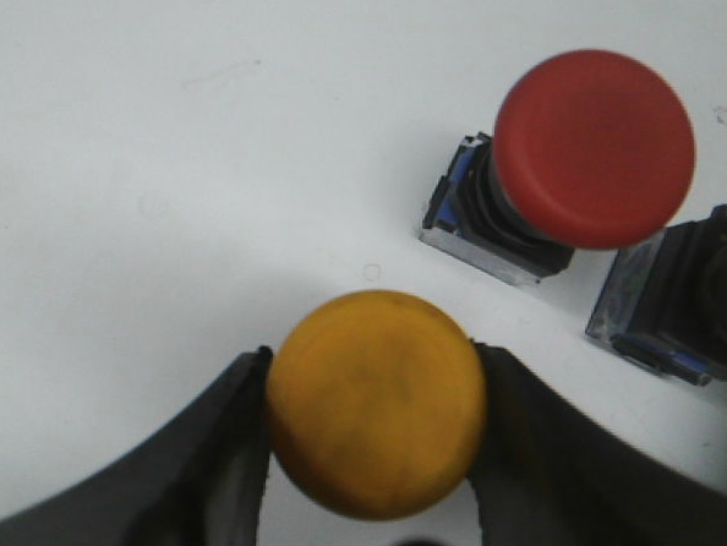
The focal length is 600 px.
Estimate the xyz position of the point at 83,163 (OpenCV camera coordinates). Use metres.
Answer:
(-0.082, -0.032, 0.176)

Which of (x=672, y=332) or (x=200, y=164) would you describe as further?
(x=200, y=164)

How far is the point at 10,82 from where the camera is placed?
0.581ft

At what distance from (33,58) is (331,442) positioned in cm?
15.1

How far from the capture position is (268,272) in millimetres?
177

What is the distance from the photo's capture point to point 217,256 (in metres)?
0.176

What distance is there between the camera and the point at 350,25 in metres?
0.188

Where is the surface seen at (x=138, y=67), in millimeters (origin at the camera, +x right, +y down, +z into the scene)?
(-68, -62, 181)

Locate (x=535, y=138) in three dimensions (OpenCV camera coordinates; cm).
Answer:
(3.2, -2.5, 10.9)

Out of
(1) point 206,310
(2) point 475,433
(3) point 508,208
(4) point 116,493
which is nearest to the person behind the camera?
(4) point 116,493

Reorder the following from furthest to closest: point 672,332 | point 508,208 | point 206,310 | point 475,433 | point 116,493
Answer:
point 206,310 > point 672,332 > point 508,208 > point 475,433 > point 116,493

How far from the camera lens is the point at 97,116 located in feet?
0.585

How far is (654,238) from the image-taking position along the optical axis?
0.169 m

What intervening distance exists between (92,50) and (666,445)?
0.684ft

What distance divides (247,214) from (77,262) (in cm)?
5.0

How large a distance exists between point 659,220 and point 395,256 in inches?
3.29

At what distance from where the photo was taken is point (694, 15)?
0.199 metres

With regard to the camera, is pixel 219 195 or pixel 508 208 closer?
pixel 508 208

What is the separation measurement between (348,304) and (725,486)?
143 mm

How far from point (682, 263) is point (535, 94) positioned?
7.0 cm

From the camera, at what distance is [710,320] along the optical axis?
13.9 centimetres

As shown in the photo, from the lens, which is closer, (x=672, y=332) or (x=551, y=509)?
(x=551, y=509)

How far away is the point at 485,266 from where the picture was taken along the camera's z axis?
17.6 centimetres
